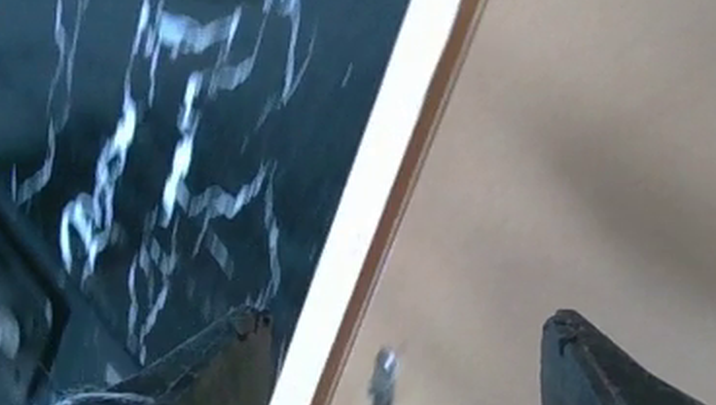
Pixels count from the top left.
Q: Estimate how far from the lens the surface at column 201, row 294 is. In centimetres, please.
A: It's roughly 32.8 cm from the lens.
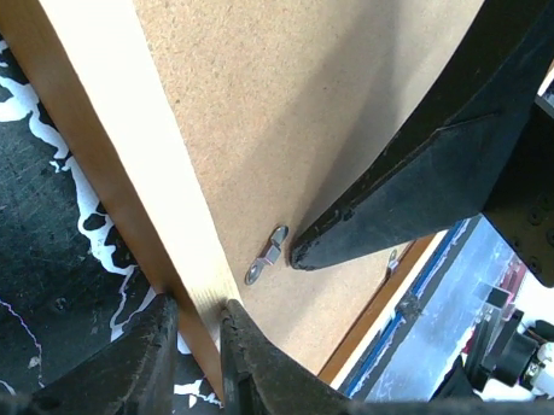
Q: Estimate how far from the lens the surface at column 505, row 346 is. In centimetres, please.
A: It's roughly 109.9 cm from the lens.
